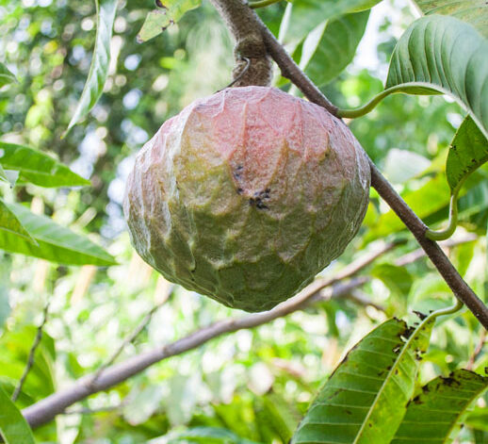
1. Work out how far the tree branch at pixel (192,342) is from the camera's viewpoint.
around 53 centimeters
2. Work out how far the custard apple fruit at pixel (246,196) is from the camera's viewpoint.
around 29 centimeters
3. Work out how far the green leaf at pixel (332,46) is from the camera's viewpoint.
around 41 centimeters
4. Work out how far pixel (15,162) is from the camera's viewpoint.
around 38 centimeters
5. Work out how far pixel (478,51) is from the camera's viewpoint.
around 25 centimeters
